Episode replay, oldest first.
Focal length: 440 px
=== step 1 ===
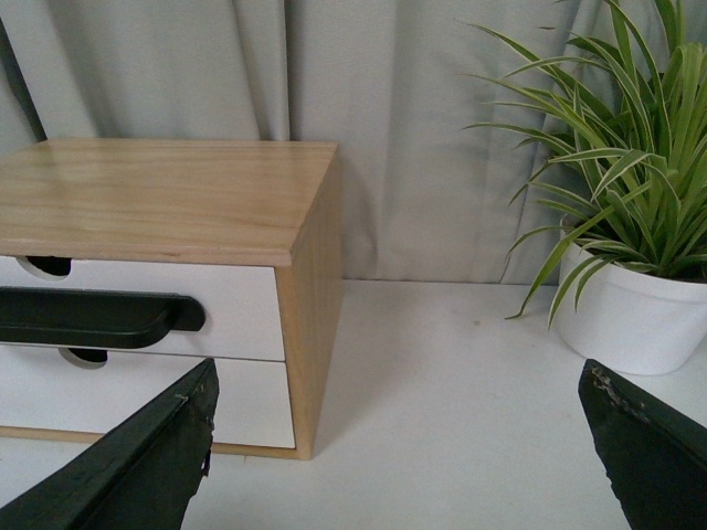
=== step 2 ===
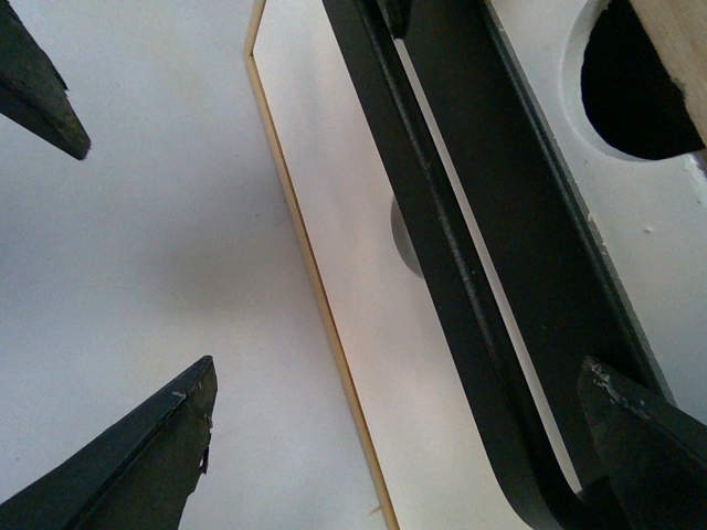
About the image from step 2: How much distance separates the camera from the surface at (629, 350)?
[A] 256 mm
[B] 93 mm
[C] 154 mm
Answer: [B] 93 mm
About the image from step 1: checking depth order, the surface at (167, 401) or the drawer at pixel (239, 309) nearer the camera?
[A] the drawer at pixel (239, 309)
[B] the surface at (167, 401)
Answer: [B] the surface at (167, 401)
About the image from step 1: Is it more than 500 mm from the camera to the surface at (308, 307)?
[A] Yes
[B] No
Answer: [B] No
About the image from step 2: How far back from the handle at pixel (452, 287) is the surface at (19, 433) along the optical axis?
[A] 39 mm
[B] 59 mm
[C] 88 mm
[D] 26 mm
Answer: [C] 88 mm
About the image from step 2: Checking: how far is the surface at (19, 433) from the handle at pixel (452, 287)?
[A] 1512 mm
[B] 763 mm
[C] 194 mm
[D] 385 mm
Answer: [C] 194 mm
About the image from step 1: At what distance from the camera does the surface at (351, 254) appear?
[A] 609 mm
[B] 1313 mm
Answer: [A] 609 mm
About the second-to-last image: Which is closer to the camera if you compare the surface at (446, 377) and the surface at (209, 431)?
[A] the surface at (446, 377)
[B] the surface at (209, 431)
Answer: [B] the surface at (209, 431)
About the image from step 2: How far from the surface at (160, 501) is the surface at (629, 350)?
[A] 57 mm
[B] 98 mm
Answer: [B] 98 mm
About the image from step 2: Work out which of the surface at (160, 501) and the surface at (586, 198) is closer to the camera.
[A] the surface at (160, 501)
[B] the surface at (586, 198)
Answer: [A] the surface at (160, 501)
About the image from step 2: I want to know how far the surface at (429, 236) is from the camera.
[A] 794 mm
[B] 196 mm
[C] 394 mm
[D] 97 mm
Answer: [D] 97 mm
